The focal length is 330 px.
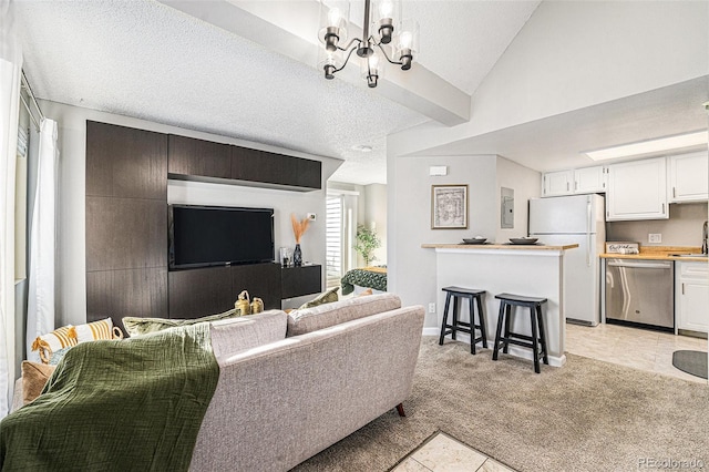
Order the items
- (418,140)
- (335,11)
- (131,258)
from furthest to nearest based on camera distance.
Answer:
(418,140), (131,258), (335,11)

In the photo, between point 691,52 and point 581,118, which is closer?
point 691,52

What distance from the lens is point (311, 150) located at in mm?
4691

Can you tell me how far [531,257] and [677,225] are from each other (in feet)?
8.65

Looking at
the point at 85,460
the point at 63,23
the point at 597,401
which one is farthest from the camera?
the point at 597,401

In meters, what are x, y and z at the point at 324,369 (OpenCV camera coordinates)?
(-0.15, 0.64, 1.57)

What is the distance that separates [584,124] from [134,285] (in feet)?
14.4

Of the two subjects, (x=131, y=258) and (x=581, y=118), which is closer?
(x=581, y=118)

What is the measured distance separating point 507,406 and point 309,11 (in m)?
2.79

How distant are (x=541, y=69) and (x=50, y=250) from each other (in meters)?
4.22

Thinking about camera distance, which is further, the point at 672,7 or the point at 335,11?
the point at 672,7

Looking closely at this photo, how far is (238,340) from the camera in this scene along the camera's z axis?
1436 mm

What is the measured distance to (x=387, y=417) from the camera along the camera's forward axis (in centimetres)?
213

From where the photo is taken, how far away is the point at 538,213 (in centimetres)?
458

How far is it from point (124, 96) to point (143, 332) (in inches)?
93.4

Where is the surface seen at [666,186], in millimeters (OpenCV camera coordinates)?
(3751, -593, 3949)

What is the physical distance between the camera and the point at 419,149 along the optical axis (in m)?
3.77

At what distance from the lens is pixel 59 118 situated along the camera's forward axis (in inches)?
118

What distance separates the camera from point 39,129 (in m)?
2.75

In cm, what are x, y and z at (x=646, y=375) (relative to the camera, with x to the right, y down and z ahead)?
(240, 115, 271)

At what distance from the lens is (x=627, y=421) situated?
2045 mm

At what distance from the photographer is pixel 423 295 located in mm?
3965

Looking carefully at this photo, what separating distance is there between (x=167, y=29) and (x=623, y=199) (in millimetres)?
5232
